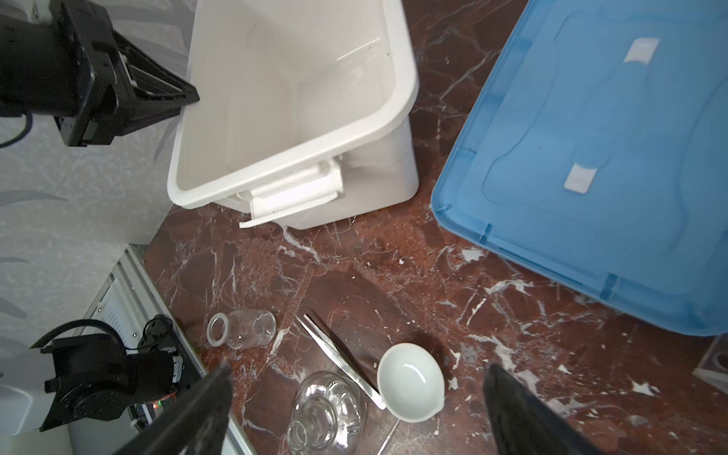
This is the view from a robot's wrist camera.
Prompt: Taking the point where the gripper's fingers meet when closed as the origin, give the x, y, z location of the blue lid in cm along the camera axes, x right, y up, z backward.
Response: [22.4, 9.5, -15.6]

